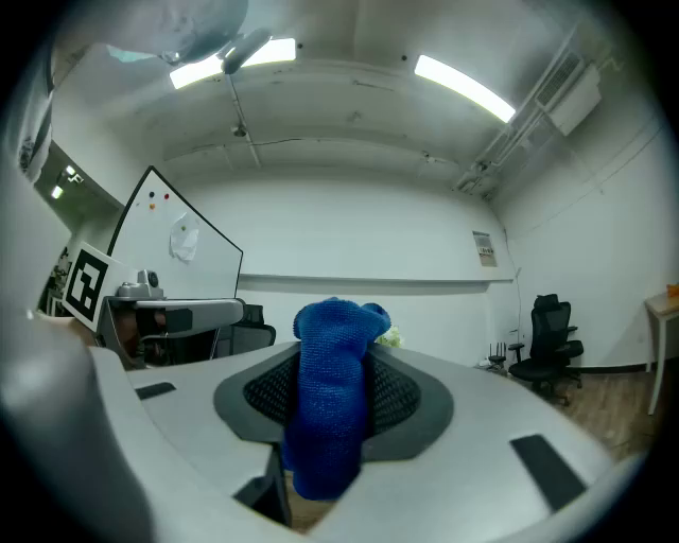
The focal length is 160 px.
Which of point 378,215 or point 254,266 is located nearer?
point 254,266

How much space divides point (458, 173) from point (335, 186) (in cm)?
196.3

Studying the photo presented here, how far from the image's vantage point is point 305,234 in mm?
1710

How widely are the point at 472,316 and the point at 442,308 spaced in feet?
1.707

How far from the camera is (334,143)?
68.95 inches

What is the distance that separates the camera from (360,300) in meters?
1.701

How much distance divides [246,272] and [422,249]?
6.526 feet

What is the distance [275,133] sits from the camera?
64.08 inches

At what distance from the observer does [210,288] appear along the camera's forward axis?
3.378 feet

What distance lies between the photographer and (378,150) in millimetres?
1804

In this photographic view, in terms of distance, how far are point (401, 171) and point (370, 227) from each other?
1151mm

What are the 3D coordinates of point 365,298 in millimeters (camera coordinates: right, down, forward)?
(302, 354, 1711)

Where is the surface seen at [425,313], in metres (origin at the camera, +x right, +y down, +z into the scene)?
(1.029, 0.552, 1.690)

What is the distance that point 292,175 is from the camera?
1971mm

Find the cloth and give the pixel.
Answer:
[334,408]

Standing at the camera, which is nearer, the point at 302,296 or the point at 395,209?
the point at 302,296

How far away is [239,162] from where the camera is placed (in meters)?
1.888
